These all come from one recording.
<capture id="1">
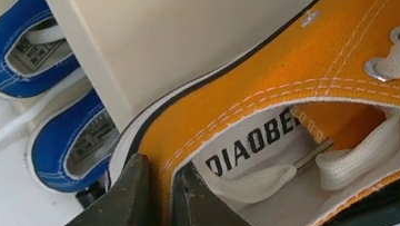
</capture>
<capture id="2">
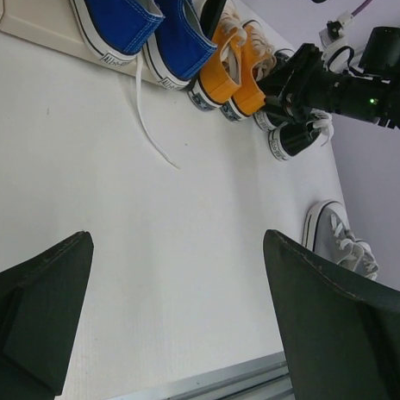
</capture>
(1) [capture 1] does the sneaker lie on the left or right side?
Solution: left
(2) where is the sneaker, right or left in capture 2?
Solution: left
